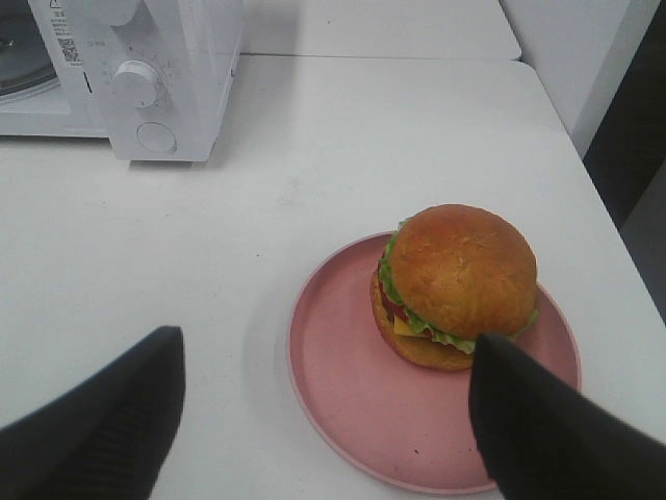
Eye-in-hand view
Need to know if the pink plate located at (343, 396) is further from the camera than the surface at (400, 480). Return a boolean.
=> true
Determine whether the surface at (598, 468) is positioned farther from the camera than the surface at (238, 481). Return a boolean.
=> false
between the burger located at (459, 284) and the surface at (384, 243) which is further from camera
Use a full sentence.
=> Of the burger located at (459, 284) and the surface at (384, 243), the one sitting further away is the surface at (384, 243).
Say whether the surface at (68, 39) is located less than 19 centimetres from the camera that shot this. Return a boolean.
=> false
